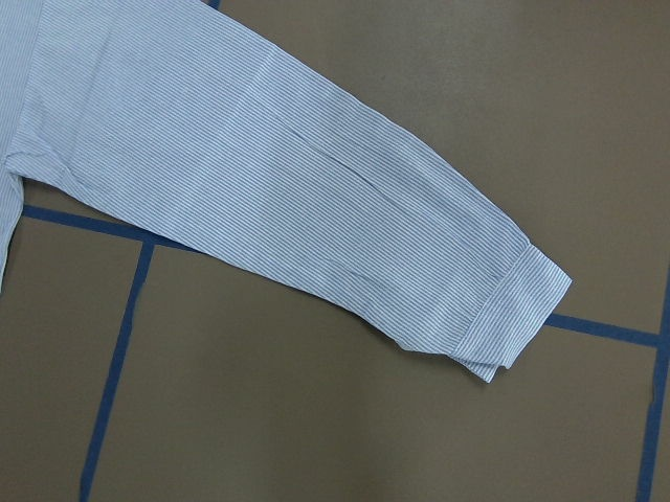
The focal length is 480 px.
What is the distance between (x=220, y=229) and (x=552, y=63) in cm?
29.6

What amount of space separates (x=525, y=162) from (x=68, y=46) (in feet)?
1.286

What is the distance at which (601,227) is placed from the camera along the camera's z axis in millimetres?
369

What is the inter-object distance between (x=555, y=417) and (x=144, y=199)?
0.358 meters

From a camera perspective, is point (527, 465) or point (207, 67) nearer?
point (527, 465)

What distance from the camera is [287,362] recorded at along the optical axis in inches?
14.59

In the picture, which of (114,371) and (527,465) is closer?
(527,465)

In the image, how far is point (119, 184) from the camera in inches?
15.53

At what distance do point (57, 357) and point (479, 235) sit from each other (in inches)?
13.55

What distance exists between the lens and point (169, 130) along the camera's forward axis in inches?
15.68

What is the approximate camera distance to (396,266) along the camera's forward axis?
14.70 inches

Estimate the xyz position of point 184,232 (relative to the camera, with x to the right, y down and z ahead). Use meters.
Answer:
(-0.121, -0.013, 0.386)

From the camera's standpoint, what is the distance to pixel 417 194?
1.250 ft

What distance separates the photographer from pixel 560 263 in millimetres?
368

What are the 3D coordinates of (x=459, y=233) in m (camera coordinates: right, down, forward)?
(0.096, -0.012, 0.377)

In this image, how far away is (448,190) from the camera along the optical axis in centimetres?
37.7

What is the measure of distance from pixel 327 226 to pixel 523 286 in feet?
0.515

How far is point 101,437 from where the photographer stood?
371mm

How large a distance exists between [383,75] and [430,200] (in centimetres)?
10.9

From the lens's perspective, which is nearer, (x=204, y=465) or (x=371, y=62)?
(x=204, y=465)

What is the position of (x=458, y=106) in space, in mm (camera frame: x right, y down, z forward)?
(97, -115, 387)
